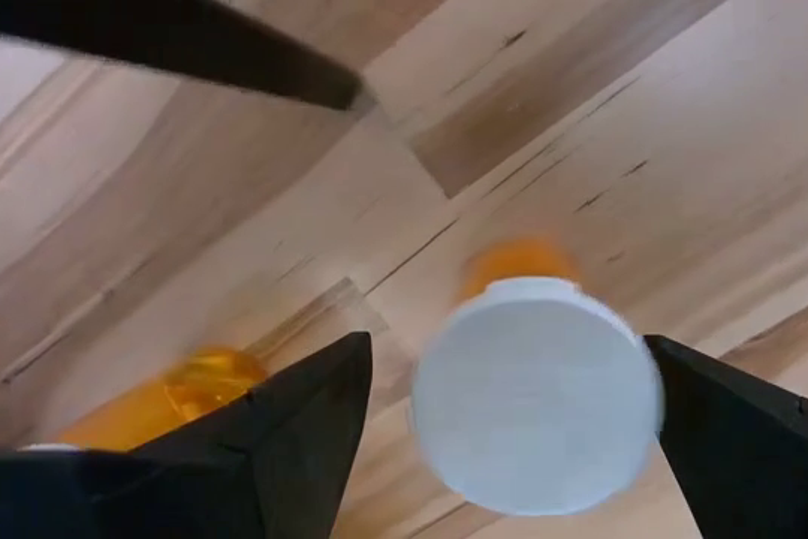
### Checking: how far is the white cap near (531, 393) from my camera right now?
I'd say 9.0 centimetres.

